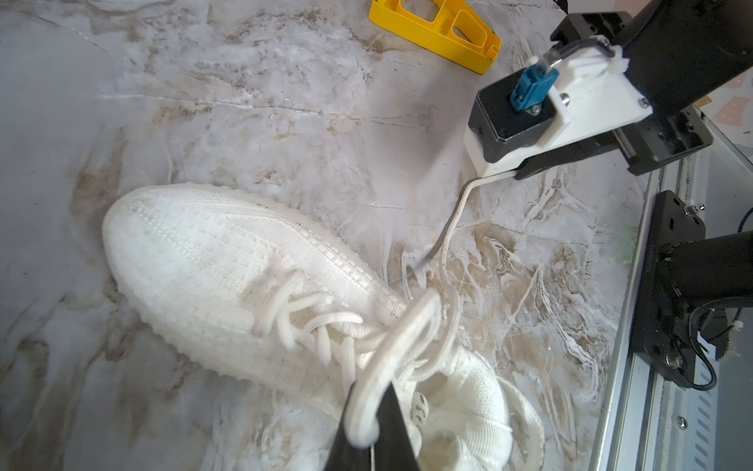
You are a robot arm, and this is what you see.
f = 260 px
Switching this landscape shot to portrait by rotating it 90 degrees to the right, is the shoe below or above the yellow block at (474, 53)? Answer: above
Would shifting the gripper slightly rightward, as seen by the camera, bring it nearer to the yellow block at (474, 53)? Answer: yes
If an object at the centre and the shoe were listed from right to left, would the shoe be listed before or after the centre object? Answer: after
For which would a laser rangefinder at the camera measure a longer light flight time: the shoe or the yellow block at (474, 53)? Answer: the yellow block
